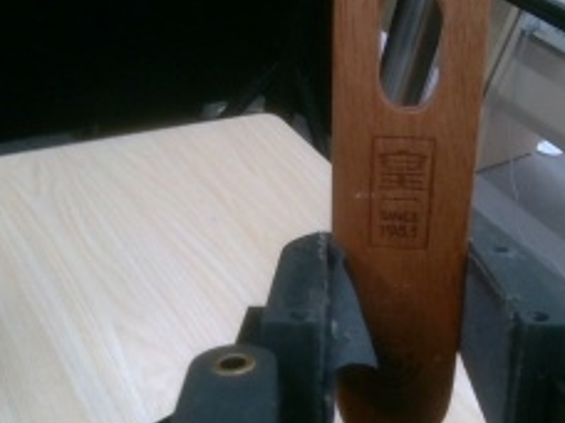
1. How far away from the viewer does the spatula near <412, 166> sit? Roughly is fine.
About 0.09 meters
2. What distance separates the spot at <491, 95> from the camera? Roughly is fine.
About 1.84 meters
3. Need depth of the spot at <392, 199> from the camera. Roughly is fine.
About 0.09 meters
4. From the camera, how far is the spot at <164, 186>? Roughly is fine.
About 0.65 meters
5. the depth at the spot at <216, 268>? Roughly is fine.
About 0.56 meters
